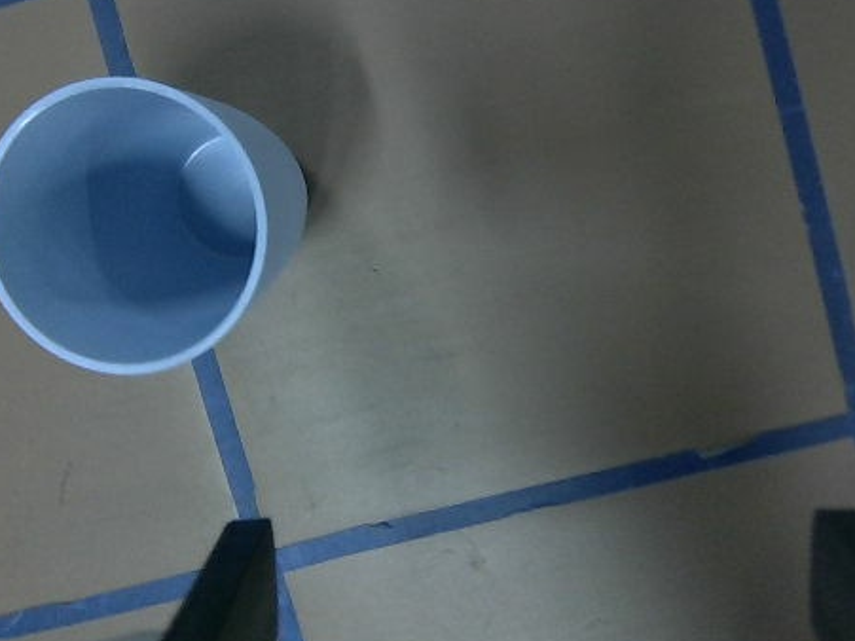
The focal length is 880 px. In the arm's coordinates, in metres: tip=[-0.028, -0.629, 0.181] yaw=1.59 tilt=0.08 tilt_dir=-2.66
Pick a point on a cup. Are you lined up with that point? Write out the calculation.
Cup: at (143, 205)
Going straight down, the gripper lands at: (522, 346)
Offset right in the image ≈ -0.136 m
Offset up in the image ≈ 0.058 m
Image right, in the arm's axes = (cos(yaw), sin(yaw)) = (cos(1.59), sin(1.59)) = (-0.019, 1.000)
Image up, in the arm's axes = (-sin(yaw), cos(yaw)) = (-1.000, -0.019)
Move = offset right · image right + offset up · image up = -0.136 · (-0.019, 1.000) + 0.058 · (-1.000, -0.019) = (-0.055, -0.137) m
Goal = tip + move = (-0.028, -0.629) + (-0.055, -0.137) = (-0.083, -0.766) m
Length of the move = √((-0.055)² + (-0.137)²) = 0.148 m
Lined up (within 0.02 m)? 0.148 ≥ 0.02, so no
